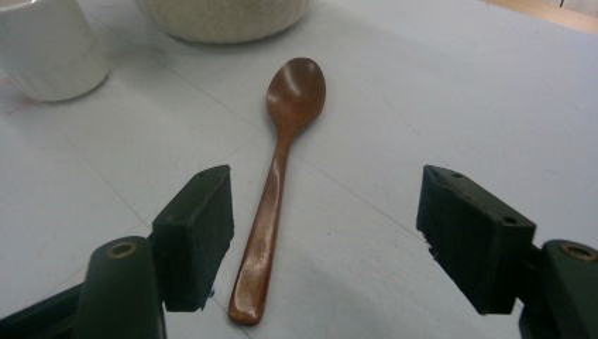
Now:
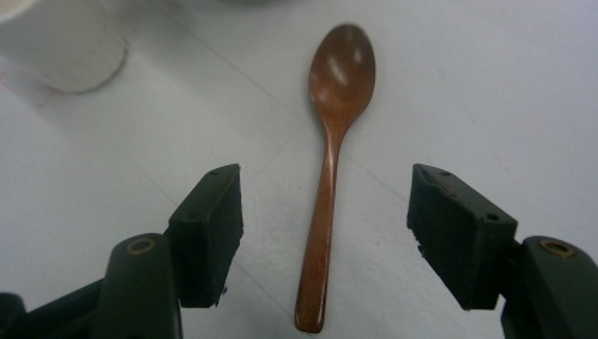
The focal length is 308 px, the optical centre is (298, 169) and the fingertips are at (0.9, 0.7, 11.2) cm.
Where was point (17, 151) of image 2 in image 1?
out of view
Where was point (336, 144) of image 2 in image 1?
[286, 146]
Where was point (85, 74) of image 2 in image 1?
[63, 82]
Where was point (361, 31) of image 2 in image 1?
[314, 62]
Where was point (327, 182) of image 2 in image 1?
[274, 177]
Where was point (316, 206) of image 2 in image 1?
[262, 199]
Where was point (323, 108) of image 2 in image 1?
[278, 117]
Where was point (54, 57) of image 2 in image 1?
[36, 56]
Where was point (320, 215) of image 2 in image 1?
[264, 206]
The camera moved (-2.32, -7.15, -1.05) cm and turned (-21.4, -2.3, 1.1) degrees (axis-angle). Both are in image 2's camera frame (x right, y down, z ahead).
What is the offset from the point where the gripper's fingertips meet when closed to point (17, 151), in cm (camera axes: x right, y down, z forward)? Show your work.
In image 1: out of view, so can't triangulate
Depth ≈ 20.2 cm
Right of the camera ≈ -18.6 cm
Down from the camera ≈ -1.1 cm
Offset = (right, down, depth) − fingertips = (-18.6, -1.1, 20.2) − (0.9, 0.7, 11.2) = (-19.5, -1.8, 9.0) cm
Between the fingers? no
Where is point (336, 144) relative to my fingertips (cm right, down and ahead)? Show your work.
In image 1: (286, 146)
Lens distortion: small
Without the rotation = (286, 146) rotated by (21.4, 2.3, -1.1) degrees = (296, 21)
Shift in y = 21 − 144 = -123 px
Pixels from centre = 21 − 169 = -148 px
Depth = (focal length × move down − pixels from centre × move ahead) ÷ shift = (308 × (-7.15) − (-148) × (-1.05)) ÷ (-123) = (-2202.2 − 155.4) ÷ (-123) = -2357.6 ÷ (-123) = 19.2 cm
Right of the camera = (x − centre x) × depth ÷ focal length = (336 − 298) × 19.2 ÷ 308 = 2.4 cm
Down from the camera = (y − centre y) × depth ÷ focal length = (144 − 169) × 19.2 ÷ 308 = -1.6 cm
Offset = (right, down, depth) − fingertips = (2.4, -1.6, 19.2) − (0.9, 0.7, 11.2) = (1.5, -2.3, 8.0) cm
Between the fingers? no
